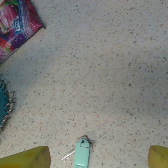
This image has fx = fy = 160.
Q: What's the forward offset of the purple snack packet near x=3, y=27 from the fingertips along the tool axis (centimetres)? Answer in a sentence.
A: To be level with the purple snack packet near x=3, y=27, the gripper must still advance 27.9 centimetres.
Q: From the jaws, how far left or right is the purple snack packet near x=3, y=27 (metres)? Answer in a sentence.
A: Taken left-right from the claw, the purple snack packet near x=3, y=27 is located 0.196 metres left.
